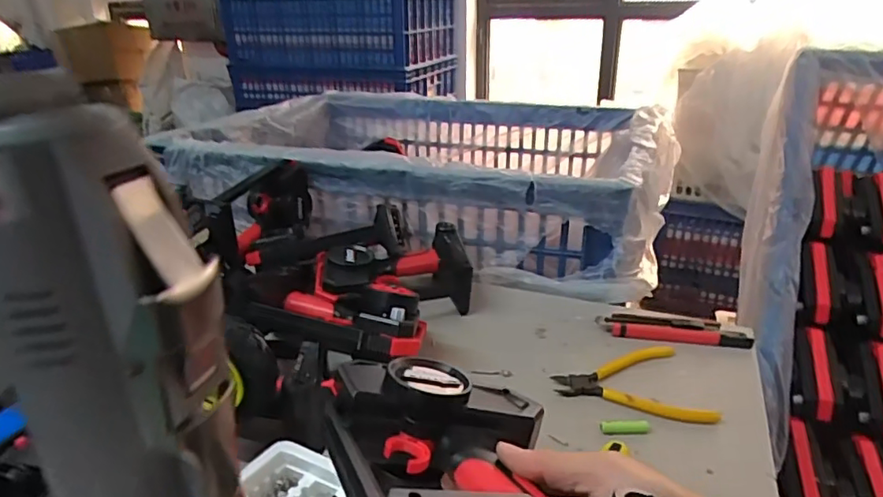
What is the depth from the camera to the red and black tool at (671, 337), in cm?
65.5
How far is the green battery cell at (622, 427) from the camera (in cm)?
51.8
